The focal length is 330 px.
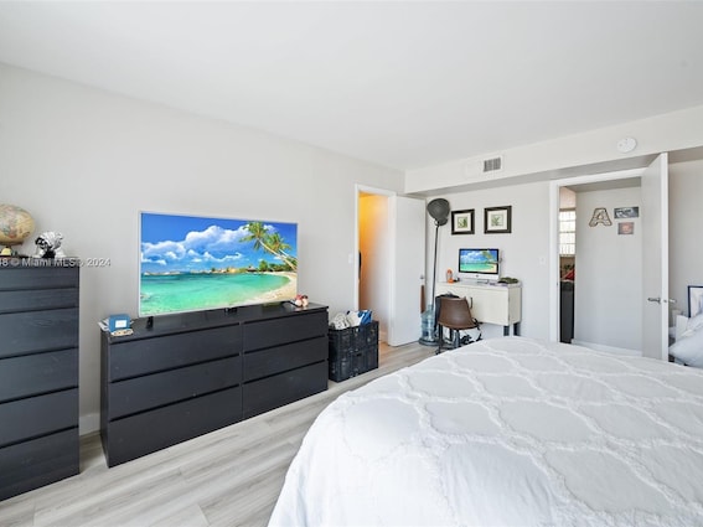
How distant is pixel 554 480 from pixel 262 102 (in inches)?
111

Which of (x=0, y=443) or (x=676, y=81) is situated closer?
(x=0, y=443)

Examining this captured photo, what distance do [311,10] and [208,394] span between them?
2.43 m

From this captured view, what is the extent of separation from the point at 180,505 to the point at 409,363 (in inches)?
104

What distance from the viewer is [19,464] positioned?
1726 millimetres

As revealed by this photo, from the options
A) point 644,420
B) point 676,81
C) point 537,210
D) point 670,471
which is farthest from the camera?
point 537,210

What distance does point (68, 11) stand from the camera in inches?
63.6

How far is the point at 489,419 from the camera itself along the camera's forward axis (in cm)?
113

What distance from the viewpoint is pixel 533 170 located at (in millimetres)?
3548

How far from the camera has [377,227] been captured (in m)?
4.68

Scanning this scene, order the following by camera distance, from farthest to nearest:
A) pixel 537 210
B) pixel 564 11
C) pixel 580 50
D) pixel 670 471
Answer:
pixel 537 210 > pixel 580 50 > pixel 564 11 > pixel 670 471

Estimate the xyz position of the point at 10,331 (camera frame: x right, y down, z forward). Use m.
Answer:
(-1.77, 0.36, 1.68)

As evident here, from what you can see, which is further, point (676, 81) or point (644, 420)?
point (676, 81)

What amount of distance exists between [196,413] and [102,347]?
0.76 m

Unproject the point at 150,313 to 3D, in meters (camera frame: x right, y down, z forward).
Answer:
(-1.40, 0.35, 2.26)

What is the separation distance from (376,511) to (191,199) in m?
2.63

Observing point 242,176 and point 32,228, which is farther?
point 242,176

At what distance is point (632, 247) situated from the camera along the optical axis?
4.01 metres

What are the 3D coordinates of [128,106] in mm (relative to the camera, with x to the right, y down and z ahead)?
(-1686, -1187, 2452)

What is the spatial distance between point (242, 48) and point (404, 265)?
3219 millimetres

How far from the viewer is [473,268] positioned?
14.7 feet

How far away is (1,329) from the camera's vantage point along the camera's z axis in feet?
5.45

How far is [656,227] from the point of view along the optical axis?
9.23 feet
